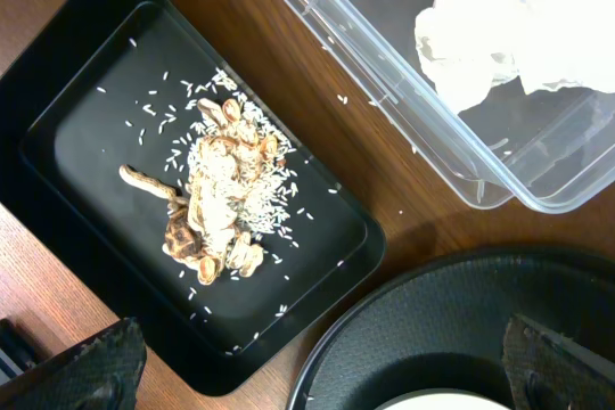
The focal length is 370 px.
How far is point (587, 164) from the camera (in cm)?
19.2
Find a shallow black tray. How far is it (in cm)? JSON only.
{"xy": [48, 140], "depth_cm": 29.1}
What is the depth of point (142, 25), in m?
0.28
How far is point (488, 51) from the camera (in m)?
0.24
